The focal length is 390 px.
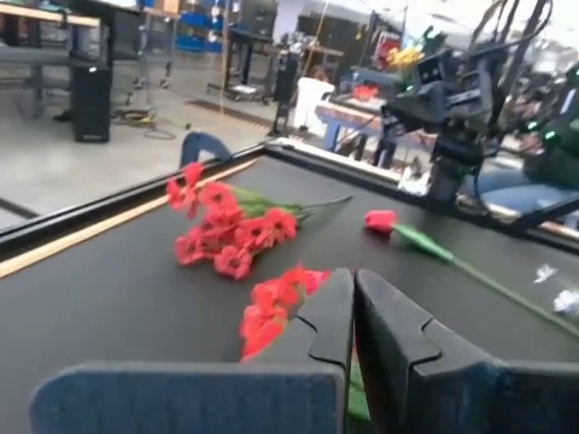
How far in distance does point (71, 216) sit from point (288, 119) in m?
4.213

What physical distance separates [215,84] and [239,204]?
5.457 meters

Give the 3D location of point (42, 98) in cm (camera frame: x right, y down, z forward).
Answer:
(-226.5, -109.5, 376.8)

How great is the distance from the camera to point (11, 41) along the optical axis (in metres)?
3.238

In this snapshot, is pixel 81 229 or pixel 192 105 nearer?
pixel 81 229

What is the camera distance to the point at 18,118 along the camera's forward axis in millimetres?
3373

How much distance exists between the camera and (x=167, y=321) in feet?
1.059

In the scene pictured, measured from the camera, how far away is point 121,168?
112.94 inches

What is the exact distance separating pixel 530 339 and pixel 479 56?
39.3 centimetres

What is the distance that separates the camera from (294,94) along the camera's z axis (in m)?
4.429

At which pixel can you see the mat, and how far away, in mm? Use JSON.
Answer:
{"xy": [356, 256], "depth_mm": 486}

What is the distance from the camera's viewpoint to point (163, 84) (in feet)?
17.712

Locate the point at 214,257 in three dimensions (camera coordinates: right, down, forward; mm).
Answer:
(-78, 43, 418)

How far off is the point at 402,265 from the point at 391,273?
0.029m

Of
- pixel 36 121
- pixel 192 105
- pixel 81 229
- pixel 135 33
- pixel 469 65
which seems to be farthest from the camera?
pixel 192 105

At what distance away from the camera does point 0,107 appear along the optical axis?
3.525 meters

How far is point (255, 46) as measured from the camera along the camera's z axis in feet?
17.134

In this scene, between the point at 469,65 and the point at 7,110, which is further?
the point at 7,110
